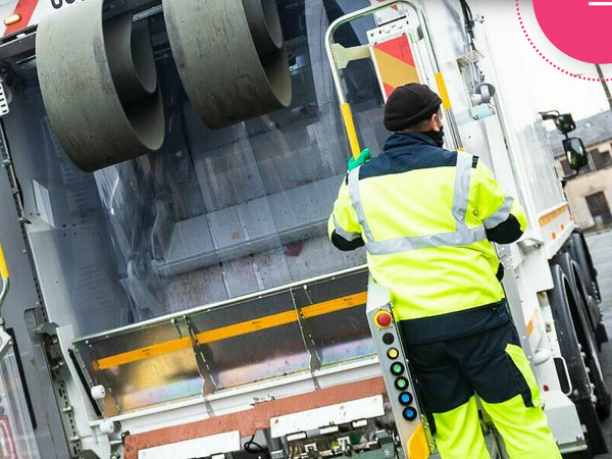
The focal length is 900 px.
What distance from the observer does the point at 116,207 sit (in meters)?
4.59

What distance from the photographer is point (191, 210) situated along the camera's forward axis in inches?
182

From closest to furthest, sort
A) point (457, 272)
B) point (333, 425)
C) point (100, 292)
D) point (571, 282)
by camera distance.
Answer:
1. point (457, 272)
2. point (333, 425)
3. point (100, 292)
4. point (571, 282)

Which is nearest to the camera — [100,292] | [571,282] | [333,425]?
[333,425]

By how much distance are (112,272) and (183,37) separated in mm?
1478

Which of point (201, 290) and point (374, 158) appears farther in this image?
point (201, 290)

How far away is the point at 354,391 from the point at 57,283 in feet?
4.95

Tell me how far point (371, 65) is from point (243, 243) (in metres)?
1.08

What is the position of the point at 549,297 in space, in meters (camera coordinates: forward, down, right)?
(4.84, 0.36, 1.29)

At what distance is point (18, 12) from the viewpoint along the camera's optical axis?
3958 millimetres

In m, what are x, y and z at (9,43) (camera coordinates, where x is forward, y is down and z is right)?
(3.96, -0.82, -1.31)

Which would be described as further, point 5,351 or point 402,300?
point 5,351

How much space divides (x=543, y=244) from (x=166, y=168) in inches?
79.4

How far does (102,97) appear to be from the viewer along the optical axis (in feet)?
11.8

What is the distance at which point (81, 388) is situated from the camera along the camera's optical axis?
4.12 m

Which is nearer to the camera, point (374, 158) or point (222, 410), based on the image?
point (374, 158)

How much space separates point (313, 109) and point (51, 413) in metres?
1.90

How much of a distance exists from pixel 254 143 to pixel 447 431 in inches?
77.3

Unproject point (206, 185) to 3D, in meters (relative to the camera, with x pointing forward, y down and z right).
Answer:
(4.61, -0.23, -0.51)

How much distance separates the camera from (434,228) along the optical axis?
3076 millimetres

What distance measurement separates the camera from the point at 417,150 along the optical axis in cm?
315

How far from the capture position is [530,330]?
4.01 m

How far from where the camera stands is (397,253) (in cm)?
312
